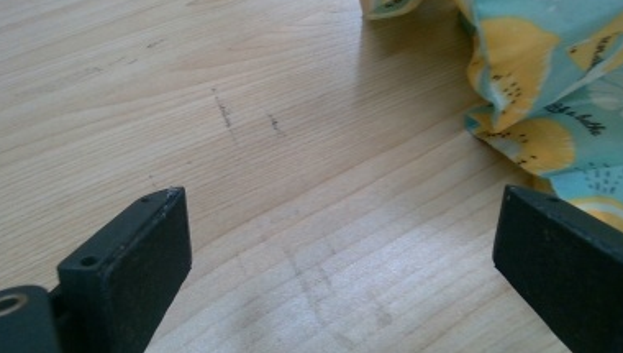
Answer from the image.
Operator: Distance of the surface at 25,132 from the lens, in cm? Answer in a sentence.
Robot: The surface at 25,132 has a depth from the camera of 18.5 centimeters.
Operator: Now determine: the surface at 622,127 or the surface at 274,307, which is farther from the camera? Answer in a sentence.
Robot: Looking at the surface at 622,127 and the surface at 274,307, the one further back is the surface at 622,127.
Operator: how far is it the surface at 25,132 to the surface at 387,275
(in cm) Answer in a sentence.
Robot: The surface at 25,132 and the surface at 387,275 sit about 19.7 centimeters from each other.
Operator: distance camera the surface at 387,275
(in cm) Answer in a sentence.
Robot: From the viewpoint of this photo, the surface at 387,275 is 13.6 centimeters away.
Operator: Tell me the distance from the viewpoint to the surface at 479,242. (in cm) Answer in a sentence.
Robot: The surface at 479,242 sits 14.1 centimeters from the camera.
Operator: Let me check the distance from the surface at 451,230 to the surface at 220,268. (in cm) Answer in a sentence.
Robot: The distance from the surface at 451,230 to the surface at 220,268 is 9.4 centimeters.
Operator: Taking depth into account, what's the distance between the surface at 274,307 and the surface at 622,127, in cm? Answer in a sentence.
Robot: The Euclidean distance from the surface at 274,307 to the surface at 622,127 measures 16.5 centimeters.
